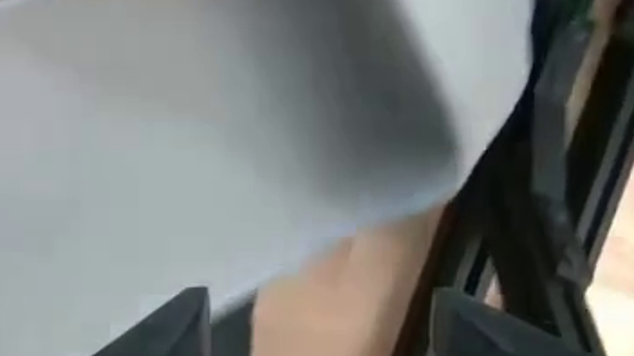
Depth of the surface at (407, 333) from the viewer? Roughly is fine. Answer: 261 mm.
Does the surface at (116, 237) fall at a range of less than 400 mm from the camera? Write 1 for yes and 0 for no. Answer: 1
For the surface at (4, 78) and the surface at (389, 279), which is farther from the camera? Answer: The surface at (389, 279).
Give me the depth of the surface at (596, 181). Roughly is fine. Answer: 269 mm.
